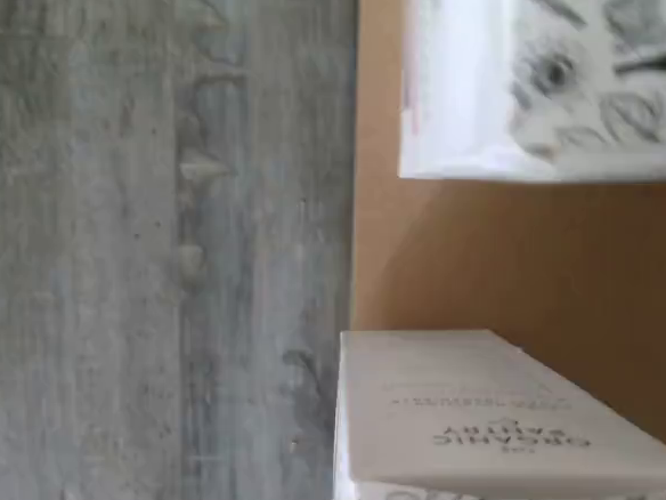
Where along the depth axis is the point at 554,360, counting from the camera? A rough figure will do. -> 31 cm
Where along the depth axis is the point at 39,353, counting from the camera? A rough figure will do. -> 37 cm
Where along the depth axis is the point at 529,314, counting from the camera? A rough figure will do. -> 31 cm
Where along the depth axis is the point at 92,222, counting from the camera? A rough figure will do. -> 37 cm
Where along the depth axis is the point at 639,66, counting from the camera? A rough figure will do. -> 12 cm
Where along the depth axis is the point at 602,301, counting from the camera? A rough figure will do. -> 31 cm
